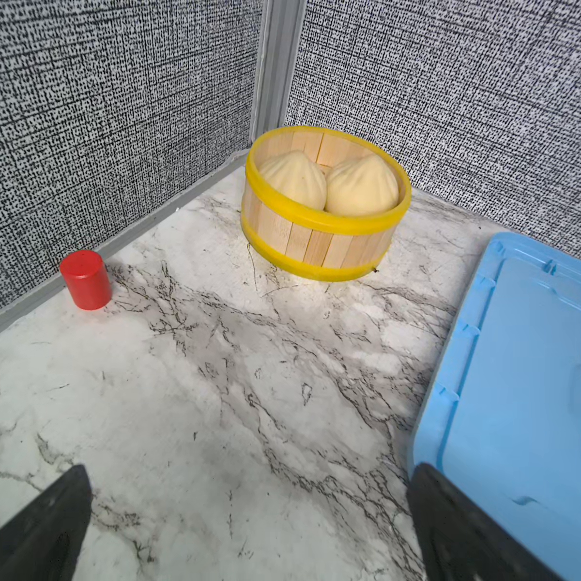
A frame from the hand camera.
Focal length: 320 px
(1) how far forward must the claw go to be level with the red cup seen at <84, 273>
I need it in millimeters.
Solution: 161 millimeters.
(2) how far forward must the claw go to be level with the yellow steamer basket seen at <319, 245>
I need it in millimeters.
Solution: 212 millimeters.
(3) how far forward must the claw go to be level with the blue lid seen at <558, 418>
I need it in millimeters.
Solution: 116 millimeters.
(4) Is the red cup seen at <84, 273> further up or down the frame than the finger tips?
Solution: Up.
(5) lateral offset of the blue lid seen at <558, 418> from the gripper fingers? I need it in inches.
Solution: 9.3 inches right.
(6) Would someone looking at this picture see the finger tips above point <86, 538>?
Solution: Yes.
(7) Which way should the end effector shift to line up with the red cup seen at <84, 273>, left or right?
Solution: Left.
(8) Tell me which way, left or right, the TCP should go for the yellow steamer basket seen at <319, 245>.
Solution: Right.
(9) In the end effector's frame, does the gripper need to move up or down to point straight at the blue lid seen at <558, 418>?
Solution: Down.
